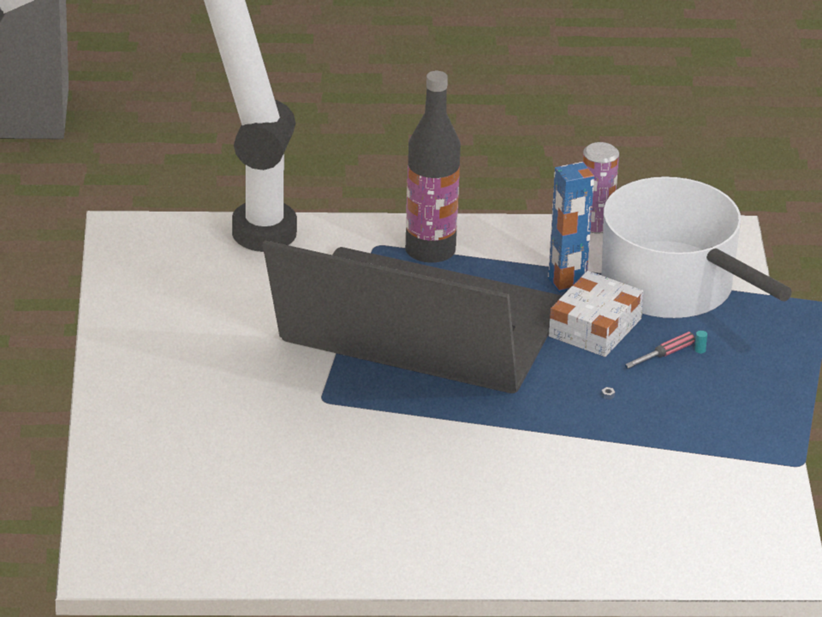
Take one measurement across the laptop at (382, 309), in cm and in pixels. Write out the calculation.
True size ≈ 40.7 cm
Edge pixels: (269, 285), (542, 345)
Size in the image = sqrt((542 - 269)^2 + (345 - 285)^2) = 280 px
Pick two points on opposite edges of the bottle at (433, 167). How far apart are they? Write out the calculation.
True size ≈ 7.5 cm
Edge pixels: (407, 166), (459, 168)
Size in the image = sqrt((459 - 407)^2 + (168 - 166)^2) = 52 px
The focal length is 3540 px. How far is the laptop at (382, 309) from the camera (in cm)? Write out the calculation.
Depth = focal length * true size / size in the image = 3540 * 40.7 / 280 = 514.6 cm
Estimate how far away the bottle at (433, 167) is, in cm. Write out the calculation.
Depth = focal length * true size / size in the image = 3540 * 7.5 / 52 = 510.6 cm
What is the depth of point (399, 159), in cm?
710.9
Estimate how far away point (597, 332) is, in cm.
505.5
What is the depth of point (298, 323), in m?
5.030
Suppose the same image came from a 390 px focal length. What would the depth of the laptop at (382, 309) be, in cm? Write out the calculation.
Depth = focal length * true size / size in the image = 390 * 40.7 / 280 = 56.7 cm
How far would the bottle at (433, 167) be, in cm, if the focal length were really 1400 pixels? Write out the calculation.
Depth = focal length * true size / size in the image = 1400 * 7.5 / 52 = 201.9 cm
